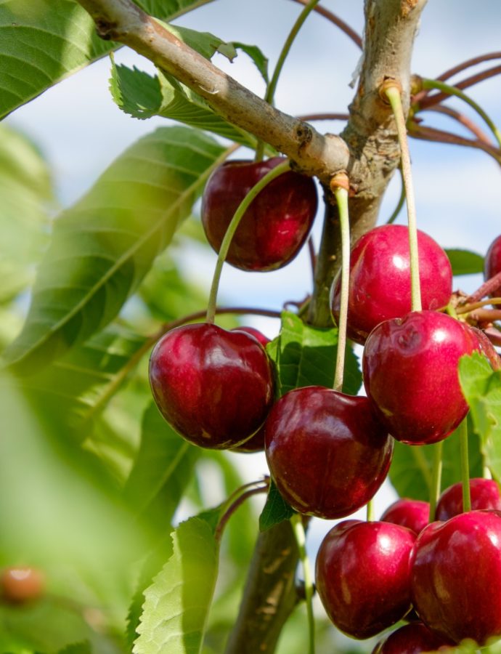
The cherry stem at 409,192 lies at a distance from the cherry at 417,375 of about 3.8 centimetres.
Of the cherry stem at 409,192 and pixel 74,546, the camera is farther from the cherry stem at 409,192.
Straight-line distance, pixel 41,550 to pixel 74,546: 0.3 centimetres.
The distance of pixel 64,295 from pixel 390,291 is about 10.4 centimetres.
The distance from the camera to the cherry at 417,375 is 20.8 centimetres.
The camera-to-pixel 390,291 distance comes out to 22.8 centimetres.
